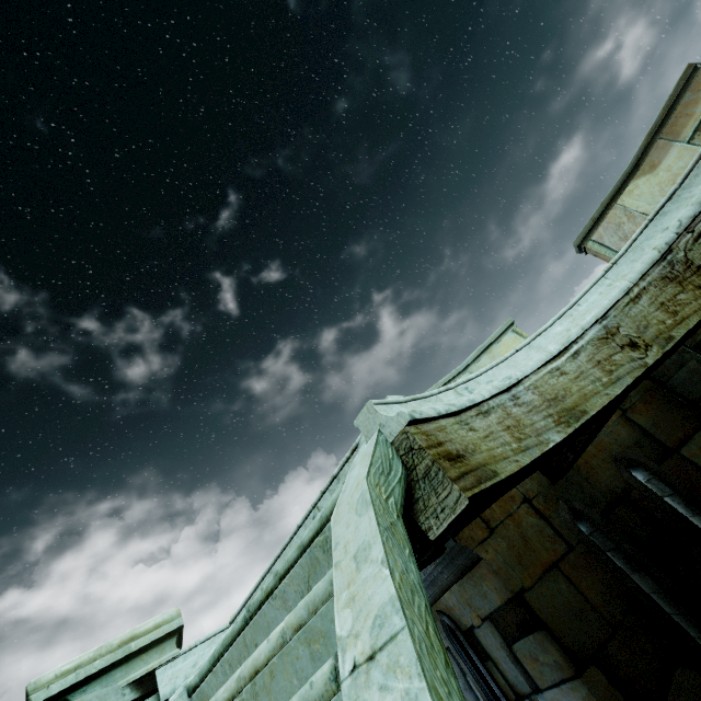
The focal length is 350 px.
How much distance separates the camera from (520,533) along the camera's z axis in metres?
4.15

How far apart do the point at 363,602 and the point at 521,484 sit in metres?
4.12

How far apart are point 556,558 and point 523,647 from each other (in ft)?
3.26

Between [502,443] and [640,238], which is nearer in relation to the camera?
[502,443]

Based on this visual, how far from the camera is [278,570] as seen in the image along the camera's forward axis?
1.96 m

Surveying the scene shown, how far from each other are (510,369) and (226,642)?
2522mm

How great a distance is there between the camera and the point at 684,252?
2.27 meters

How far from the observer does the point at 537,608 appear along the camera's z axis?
3.71 meters

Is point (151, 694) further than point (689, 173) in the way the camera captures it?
Yes

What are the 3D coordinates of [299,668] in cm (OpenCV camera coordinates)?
(-21, 129, 142)

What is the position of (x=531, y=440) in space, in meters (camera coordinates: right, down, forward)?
(1.01, 0.50, 1.94)

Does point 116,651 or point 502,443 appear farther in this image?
point 116,651

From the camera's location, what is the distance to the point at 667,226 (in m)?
2.36

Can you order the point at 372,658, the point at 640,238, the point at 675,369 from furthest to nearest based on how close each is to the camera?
1. the point at 675,369
2. the point at 640,238
3. the point at 372,658

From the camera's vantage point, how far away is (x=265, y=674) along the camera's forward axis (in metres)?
1.51

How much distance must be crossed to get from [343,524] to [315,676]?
46 centimetres

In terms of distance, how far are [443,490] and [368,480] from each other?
34 cm

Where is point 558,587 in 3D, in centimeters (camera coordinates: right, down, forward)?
(224, 256, 379)

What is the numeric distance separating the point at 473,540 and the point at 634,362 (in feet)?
9.73

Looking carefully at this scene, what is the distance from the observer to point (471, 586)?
4.21 metres

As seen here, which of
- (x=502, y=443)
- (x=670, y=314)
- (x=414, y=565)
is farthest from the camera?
(x=670, y=314)

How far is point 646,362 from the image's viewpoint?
2193mm

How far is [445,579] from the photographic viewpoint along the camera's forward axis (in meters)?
4.48
